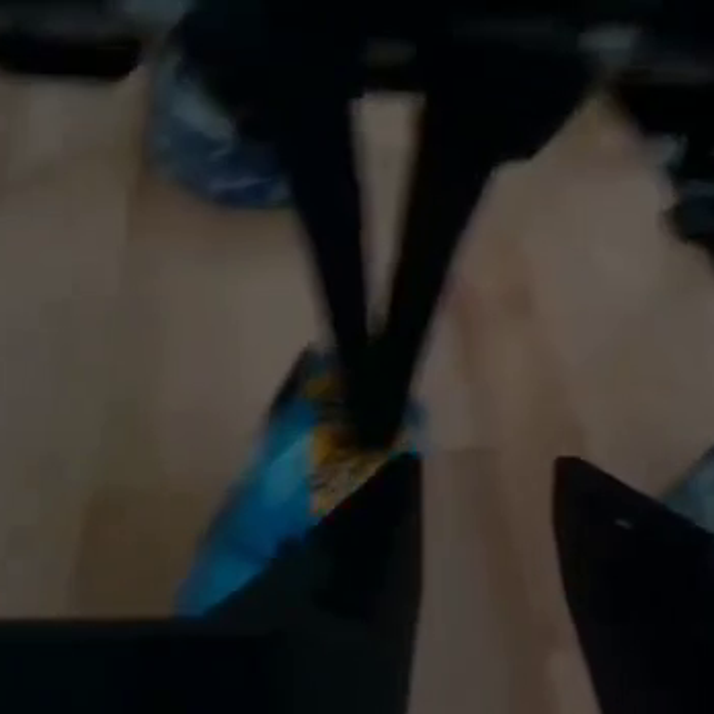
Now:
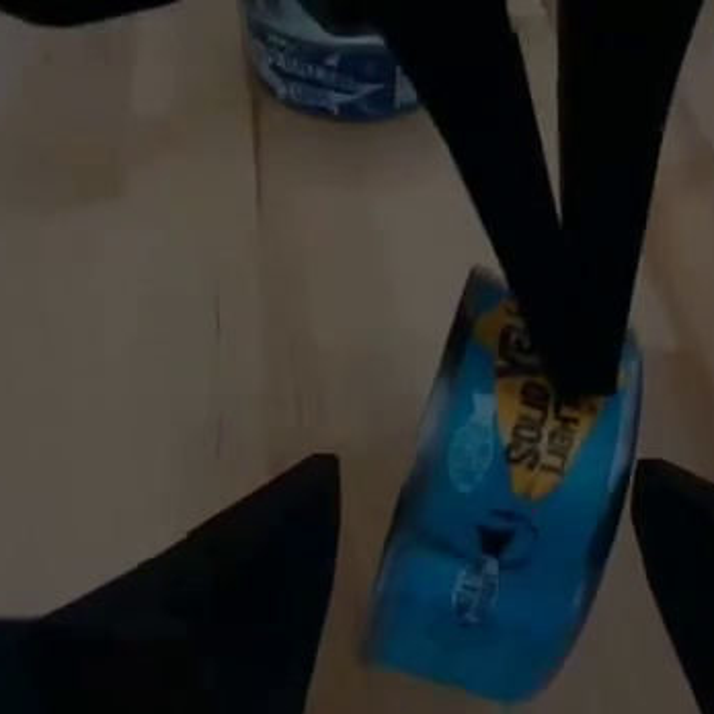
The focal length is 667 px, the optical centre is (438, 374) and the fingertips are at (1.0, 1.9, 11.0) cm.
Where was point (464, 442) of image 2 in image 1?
[279, 472]
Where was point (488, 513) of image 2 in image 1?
[286, 526]
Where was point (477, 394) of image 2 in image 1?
[296, 437]
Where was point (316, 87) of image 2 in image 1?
[200, 170]
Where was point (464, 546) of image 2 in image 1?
[264, 550]
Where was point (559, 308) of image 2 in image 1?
[365, 378]
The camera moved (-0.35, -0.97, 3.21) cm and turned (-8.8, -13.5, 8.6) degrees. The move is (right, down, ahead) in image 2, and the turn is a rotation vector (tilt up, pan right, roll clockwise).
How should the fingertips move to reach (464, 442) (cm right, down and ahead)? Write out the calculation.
Same point in image 1: (279, 472)
Lens distortion: small
Corrected for the turn = (279, 472) rotated by (8.8, 13.5, -8.6) degrees = (448, 378)
Parallax in y = 378 - 442 = -64 px
Pixels from centre = 378 - 374 = 4 px
Depth = (focal length × move down - pixels from centre × move ahead) / parallax = (667 × (-0.97) - 4 × 3.21) / (-64) = (-646.99 - 12.84) / (-64) = -659.83 / (-64) = 10.3 cm
Right of the camera = (x - centre x) × depth / focal length = (464 - 438) × 10.3 / 667 = 0.4 cm
Down from the camera = (y - centre y) × depth / focal length = (442 - 374) × 10.3 / 667 = 1.1 cm
From the fingertips = (right, down, depth) - fingertips = (0.4, 1.1, 10.3) - (1.0, 1.9, 11.0) = (-0.6, -0.8, -0.7) cm
Between the fingers? maybe
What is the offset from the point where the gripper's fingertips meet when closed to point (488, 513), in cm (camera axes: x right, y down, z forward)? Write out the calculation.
Same point in image 1: (286, 526)
Lens distortion: small
Corrected for the turn = (286, 526) rotated by (8.8, 13.5, -8.6) degrees = (463, 427)
Parallax in y = 427 - 513 = -86 px
Pixels from centre = 427 - 374 = 53 px
Depth = (focal length × move down - pixels from centre × move ahead) / parallax = (667 × (-0.97) - 53 × 3.21) / (-86) = (-646.99 - 170.13) / (-86) = -817.12 / (-86) = 9.5 cm
Right of the camera = (x - centre x) × depth / focal length = (488 - 438) × 9.5 / 667 = 0.7 cm
Down from the camera = (y - centre y) × depth / focal length = (513 - 374) × 9.5 / 667 = 2.0 cm
From the fingertips = (right, down, depth) - fingertips = (0.7, 2.0, 9.5) - (1.0, 1.9, 11.0) = (-0.3, 0.1, -1.5) cm
Between the fingers? yes
